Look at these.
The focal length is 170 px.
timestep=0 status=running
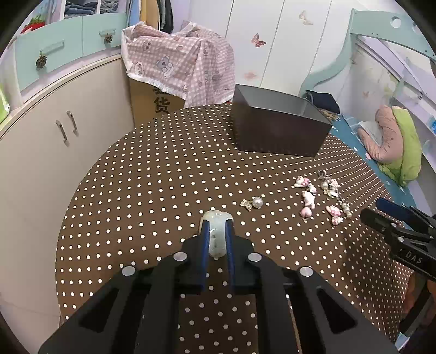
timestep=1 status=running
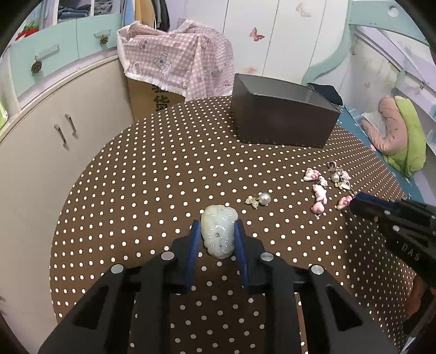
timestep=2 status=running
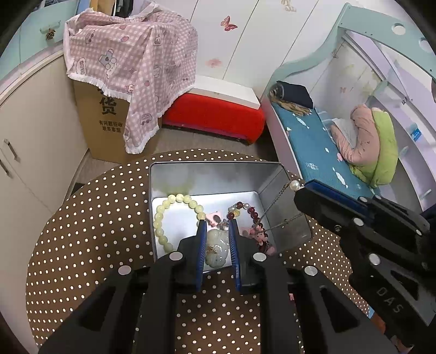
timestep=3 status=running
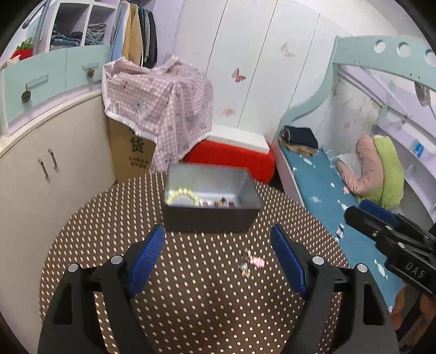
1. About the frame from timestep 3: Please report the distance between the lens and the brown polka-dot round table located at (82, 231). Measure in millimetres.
Its depth is about 204 millimetres.
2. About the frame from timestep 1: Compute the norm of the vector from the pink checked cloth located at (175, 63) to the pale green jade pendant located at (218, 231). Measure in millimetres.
I get 795 millimetres.
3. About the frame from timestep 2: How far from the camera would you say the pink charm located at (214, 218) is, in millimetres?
About 195 millimetres from the camera.
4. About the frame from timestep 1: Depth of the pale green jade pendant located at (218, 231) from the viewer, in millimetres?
Somewhere near 124 millimetres.
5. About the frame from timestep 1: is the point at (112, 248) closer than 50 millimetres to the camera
Nope.
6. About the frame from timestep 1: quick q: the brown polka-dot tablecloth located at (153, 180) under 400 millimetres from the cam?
Yep.
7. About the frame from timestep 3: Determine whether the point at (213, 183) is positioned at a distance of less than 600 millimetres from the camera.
Yep.
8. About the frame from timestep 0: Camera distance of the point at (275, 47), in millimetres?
Its depth is about 1046 millimetres.
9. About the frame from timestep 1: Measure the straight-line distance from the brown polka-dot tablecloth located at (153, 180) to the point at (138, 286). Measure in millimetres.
Roughly 116 millimetres in a straight line.
